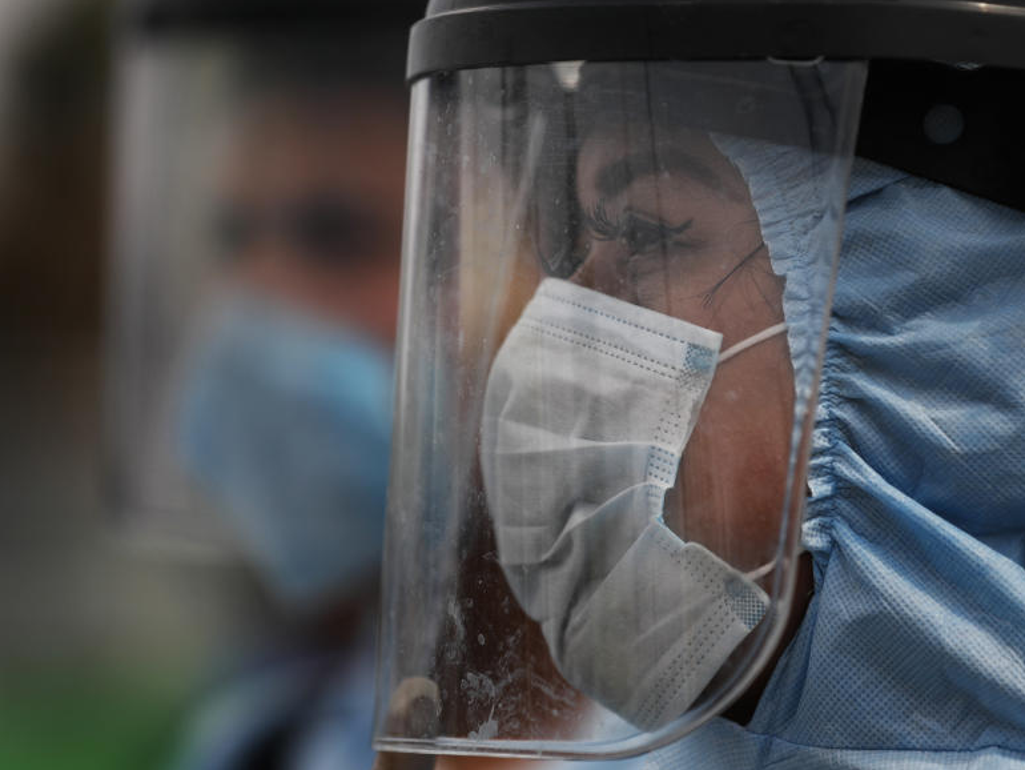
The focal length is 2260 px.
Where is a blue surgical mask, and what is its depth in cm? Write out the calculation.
Pixel: (293, 444)
Edges: (253, 297), (333, 596)
Apparent span = √((333 − 253)² + (596 − 297)²) = 310 px
True span ≈ 13.0 cm
Distance = focal length × true span / apparent span = 2260 × 13.0 / 310 = 94.8 cm
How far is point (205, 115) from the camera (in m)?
1.037
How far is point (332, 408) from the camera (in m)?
0.935
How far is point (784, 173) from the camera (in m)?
0.442
